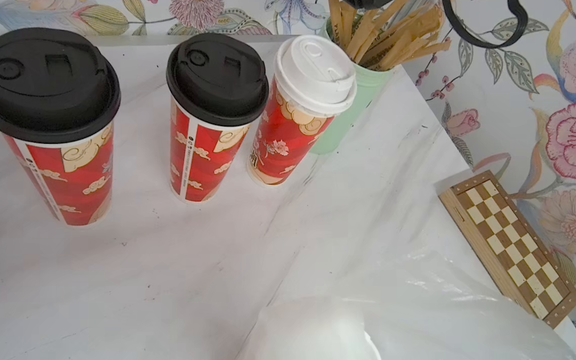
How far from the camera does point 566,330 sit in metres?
0.547

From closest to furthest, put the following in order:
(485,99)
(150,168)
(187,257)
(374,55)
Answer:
1. (187,257)
2. (150,168)
3. (374,55)
4. (485,99)

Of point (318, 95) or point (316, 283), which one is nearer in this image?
point (318, 95)

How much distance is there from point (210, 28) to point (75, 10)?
20.2 cm

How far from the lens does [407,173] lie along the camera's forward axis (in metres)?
0.587

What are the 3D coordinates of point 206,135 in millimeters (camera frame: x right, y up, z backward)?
(-71, 35, -299)

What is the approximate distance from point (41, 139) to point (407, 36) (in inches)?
15.13

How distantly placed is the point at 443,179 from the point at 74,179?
0.563m

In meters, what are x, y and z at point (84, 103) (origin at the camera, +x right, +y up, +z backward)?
(-0.137, 0.047, -0.230)

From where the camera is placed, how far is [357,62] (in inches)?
16.55

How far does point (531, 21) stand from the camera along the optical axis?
61.6cm

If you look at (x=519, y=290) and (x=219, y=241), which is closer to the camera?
(x=219, y=241)

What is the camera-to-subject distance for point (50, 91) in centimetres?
22.3

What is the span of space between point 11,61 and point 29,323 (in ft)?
0.707

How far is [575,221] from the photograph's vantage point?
1.971 feet

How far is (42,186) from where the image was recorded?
0.279 meters

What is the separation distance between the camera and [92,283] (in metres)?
0.332

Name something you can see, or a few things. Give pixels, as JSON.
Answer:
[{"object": "carrier bag", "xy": [480, 344]}]
